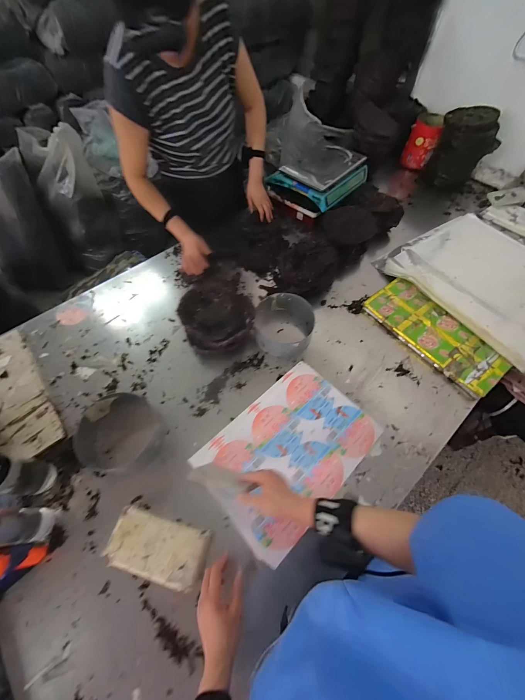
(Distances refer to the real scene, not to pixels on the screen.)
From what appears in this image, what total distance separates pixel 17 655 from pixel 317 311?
3.576 feet

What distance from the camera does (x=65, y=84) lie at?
1.54 metres

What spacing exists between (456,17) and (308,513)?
2046 mm

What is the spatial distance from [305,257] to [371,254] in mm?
563

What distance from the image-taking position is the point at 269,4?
4.690 feet

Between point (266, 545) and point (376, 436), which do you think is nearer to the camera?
point (266, 545)

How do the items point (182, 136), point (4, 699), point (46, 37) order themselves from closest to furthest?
point (4, 699) < point (182, 136) < point (46, 37)

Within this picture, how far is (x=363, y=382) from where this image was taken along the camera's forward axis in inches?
31.89

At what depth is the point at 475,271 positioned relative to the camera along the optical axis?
1201 mm

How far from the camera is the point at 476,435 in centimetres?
123.0

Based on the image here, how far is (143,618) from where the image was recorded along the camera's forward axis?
0.54m

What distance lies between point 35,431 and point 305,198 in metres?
1.23

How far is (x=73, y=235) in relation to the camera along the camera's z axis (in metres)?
1.66

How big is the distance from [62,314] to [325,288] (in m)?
0.93

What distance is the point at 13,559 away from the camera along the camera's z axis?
53.6 centimetres

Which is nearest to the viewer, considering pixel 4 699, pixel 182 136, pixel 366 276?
pixel 4 699

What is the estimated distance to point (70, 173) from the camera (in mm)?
1430

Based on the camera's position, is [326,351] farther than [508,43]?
No

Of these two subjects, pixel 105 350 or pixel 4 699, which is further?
pixel 105 350

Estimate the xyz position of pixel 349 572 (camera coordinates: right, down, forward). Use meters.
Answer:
(0.179, 0.459, 0.543)

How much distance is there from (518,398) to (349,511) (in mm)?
899

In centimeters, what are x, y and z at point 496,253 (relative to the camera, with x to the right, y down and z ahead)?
(100.5, -41.4, 113.0)

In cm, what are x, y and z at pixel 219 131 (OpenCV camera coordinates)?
(-13.8, -70.2, 84.3)
